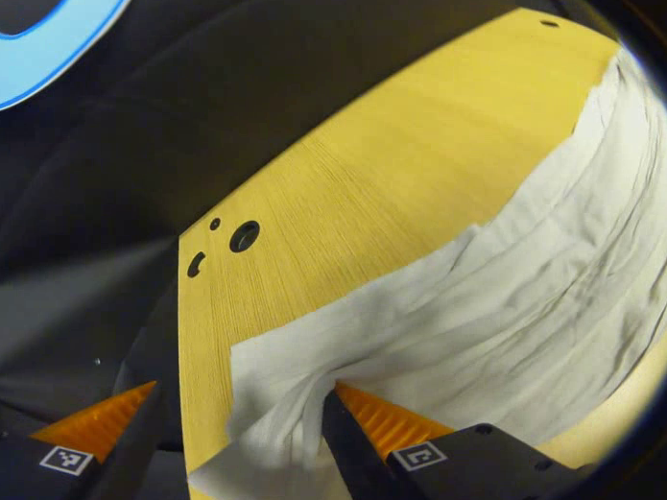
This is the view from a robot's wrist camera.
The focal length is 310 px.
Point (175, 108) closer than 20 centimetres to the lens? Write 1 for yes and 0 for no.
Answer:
0
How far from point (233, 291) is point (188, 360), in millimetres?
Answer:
The distance is about 120 millimetres.
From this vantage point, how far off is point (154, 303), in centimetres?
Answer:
I'd say 52.1 centimetres.
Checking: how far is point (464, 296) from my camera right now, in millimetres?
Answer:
220 millimetres from the camera.
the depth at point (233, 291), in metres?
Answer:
I'd say 0.376 metres.
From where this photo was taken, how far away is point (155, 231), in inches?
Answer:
Point (155, 231) sits about 19.8 inches away.
